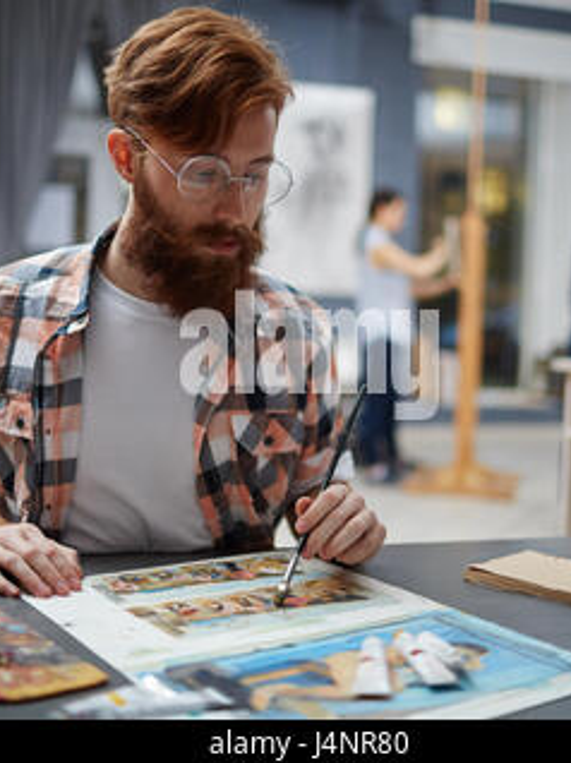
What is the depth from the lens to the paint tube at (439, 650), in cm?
65.0
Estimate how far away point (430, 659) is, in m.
0.612
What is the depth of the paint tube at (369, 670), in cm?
59.7
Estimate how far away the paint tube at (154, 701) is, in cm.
54.9
